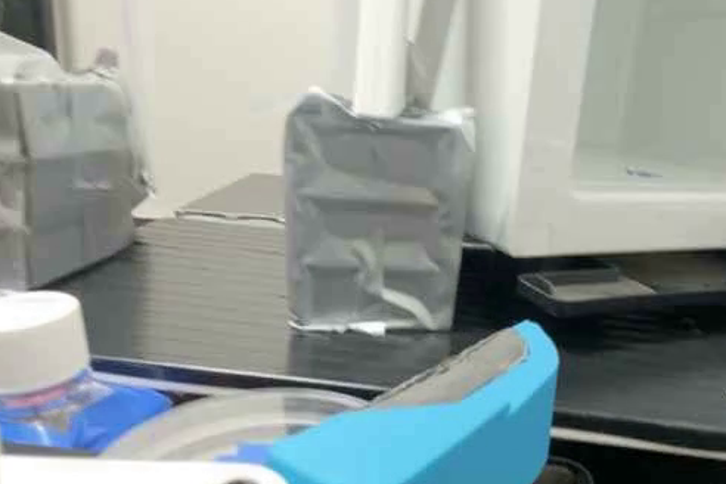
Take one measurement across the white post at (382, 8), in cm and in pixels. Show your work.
Real span: about 2.2 cm
Edges: (360, 8), (406, 10)
Span in pixels = sqrt((406 - 360)^2 + (10 - 8)^2) = 46 px
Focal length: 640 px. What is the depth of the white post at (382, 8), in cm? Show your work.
Depth = focal length * real span / span in pixels = 640 * 2.2 / 46 = 30.6 cm
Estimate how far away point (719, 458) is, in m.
0.27
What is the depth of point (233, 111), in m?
1.11
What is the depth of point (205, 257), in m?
0.45
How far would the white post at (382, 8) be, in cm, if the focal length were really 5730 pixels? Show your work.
Depth = focal length * real span / span in pixels = 5730 * 2.2 / 46 = 274.0 cm
